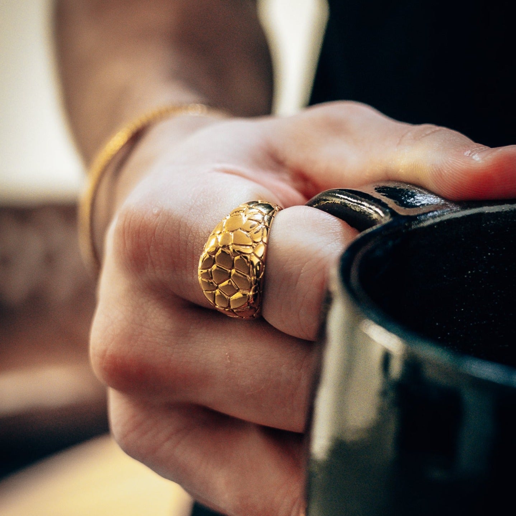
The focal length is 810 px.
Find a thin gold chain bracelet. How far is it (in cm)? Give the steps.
Position in the image: (108, 160)
Edge pixels: (80, 247), (169, 104)
Apparent span = sqrt((169 - 80)^2 + (247 - 104)^2) = 168 px
Physical span ≈ 5.0 cm
Distance from the camera = focal length * physical span / apparent span = 810 * 5.0 / 168 = 24.1 cm
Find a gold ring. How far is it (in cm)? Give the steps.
Position in the image: (237, 259)
Edge pixels: (225, 313), (252, 201)
Apparent span = sqrt((252 - 225)^2 + (313 - 201)^2) = 115 px
Physical span ≈ 2.1 cm
Distance from the camera = focal length * physical span / apparent span = 810 * 2.1 / 115 = 14.8 cm
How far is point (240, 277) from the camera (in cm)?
14.3
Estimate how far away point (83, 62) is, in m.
0.317
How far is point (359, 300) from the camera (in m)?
0.099
